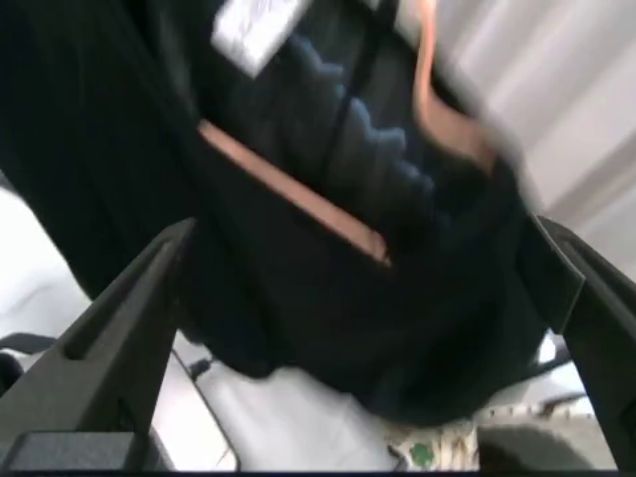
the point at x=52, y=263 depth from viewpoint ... 42.3 in
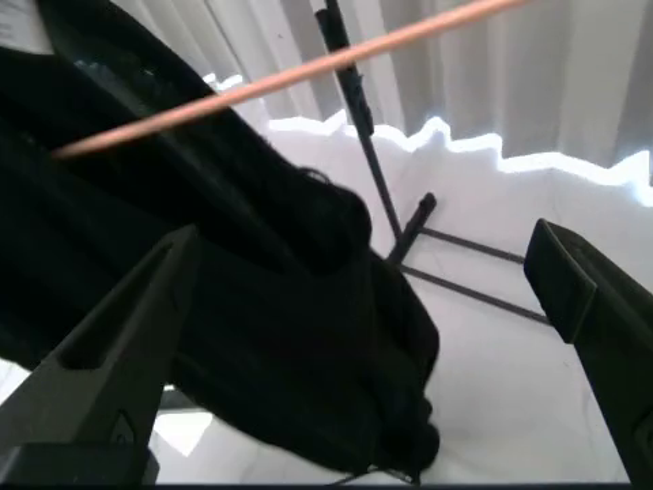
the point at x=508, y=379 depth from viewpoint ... 40.7 in
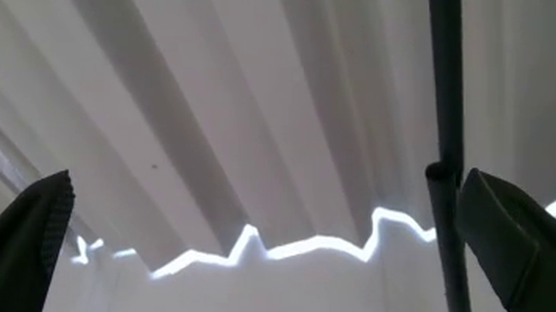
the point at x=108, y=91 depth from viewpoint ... 39.4 in
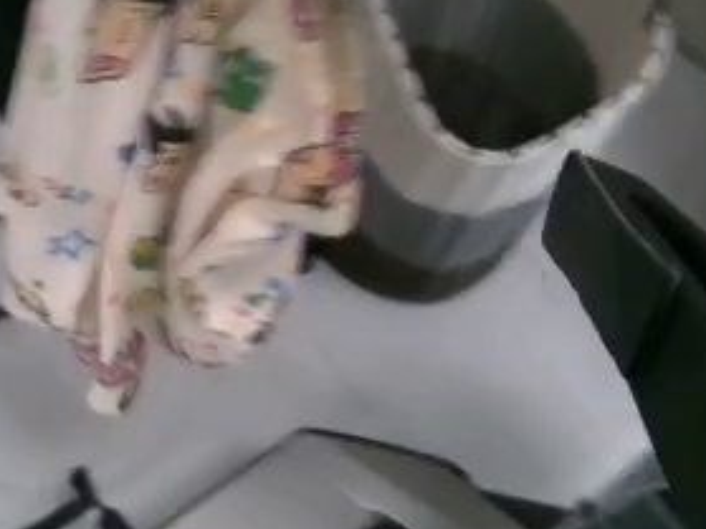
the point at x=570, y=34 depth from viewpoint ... 43.4 in
